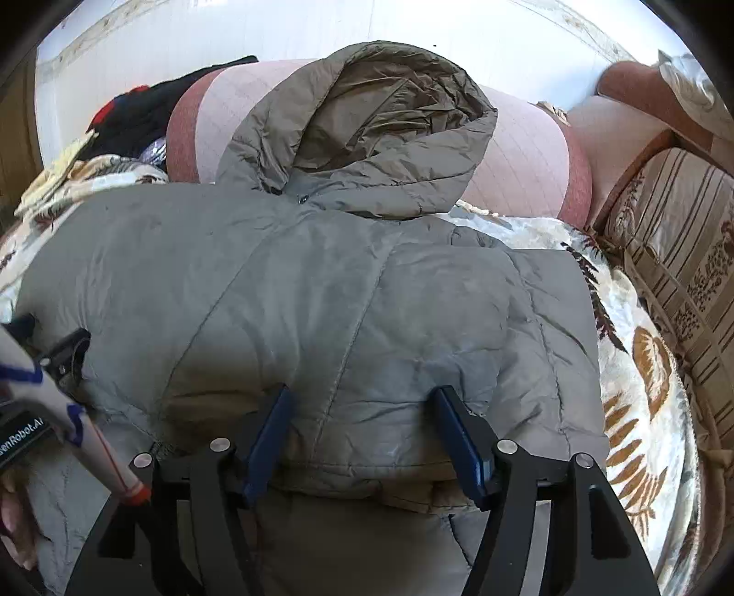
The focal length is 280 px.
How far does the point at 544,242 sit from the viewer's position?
33.3cm

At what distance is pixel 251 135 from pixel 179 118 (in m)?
0.260

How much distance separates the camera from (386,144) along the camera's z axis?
30.7 cm

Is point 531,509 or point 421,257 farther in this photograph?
point 421,257

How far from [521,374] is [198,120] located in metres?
0.508

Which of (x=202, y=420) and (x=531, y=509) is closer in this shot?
(x=531, y=509)

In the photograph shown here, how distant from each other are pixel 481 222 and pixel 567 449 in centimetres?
31.8

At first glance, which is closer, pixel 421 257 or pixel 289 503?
pixel 289 503

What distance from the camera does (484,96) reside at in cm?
24.2

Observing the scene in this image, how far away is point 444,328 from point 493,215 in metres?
0.358

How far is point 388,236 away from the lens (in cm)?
16.1

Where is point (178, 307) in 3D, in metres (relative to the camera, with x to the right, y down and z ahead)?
(-0.087, -0.004, 0.113)

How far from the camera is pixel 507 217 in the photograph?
385 millimetres

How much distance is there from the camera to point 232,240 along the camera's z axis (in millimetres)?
146

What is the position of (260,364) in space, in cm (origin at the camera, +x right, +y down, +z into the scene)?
(-4.3, 2.0, 11.3)

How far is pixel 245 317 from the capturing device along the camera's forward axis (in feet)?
0.396

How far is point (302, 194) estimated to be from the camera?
10.32 inches
